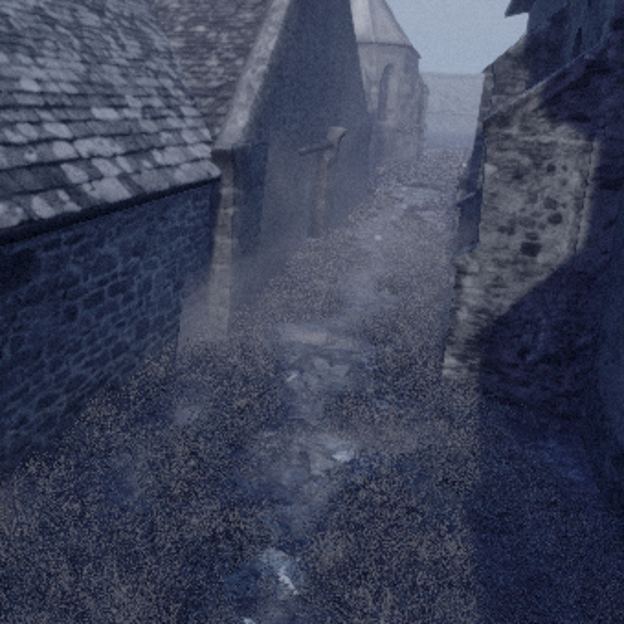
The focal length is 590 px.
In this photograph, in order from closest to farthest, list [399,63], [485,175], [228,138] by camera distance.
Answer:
[485,175], [228,138], [399,63]

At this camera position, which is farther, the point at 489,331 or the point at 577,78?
the point at 489,331

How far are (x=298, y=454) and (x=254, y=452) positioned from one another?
1.69 feet

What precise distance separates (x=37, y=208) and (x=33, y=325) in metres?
1.21

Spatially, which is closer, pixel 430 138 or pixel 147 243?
pixel 147 243

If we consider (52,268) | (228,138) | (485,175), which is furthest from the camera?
(228,138)

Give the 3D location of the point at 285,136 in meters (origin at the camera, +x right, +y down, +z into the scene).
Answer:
(-0.56, -3.68, 11.76)

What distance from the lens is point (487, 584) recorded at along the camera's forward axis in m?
5.54

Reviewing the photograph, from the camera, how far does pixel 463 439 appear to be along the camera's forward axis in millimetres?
7014

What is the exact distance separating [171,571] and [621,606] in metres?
3.46

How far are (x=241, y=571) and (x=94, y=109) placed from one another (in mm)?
5555

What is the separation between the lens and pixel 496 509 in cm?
625

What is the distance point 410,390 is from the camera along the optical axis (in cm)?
883

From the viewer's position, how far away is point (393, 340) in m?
9.98

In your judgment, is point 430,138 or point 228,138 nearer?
point 228,138

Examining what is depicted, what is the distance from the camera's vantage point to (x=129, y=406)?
7298mm

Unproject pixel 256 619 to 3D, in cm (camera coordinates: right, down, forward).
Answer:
(-47, 234, 514)

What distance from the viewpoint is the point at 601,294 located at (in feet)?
25.1

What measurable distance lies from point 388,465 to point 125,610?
11.1ft

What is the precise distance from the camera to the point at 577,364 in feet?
26.3

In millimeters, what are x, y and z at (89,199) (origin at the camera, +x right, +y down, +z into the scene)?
(-2366, -1206, 5941)

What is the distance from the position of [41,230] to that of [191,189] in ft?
11.9

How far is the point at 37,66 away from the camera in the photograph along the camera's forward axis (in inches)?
263
